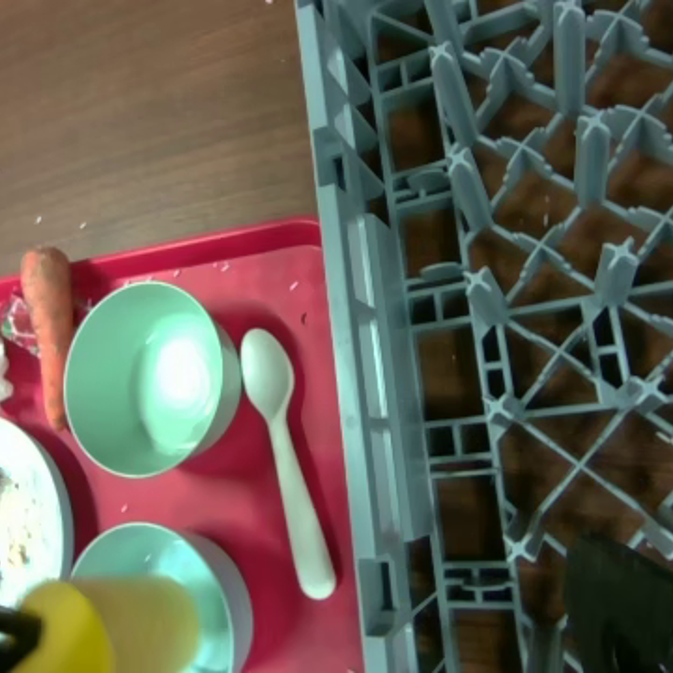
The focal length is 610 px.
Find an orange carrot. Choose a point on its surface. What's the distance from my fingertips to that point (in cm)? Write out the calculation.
Where the fingertips would meet: pixel (273, 557), depth ~ 9.5 cm
Orange carrot: pixel (45, 262), depth ~ 42.2 cm
Ahead = object depth - fingertip depth = 42.2 - 9.5 = 32.7 cm
Right of the fingertips ~ -15.9 cm
Down from the fingertips ~ -8.5 cm
Distance = sqrt(ahead**2 + right**2 + down**2) = sqrt(32.7**2 + (-15.9)**2 + (-8.5)**2) = 37.3 cm
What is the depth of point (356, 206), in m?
0.296
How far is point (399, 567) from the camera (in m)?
0.254
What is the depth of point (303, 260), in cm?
38.0
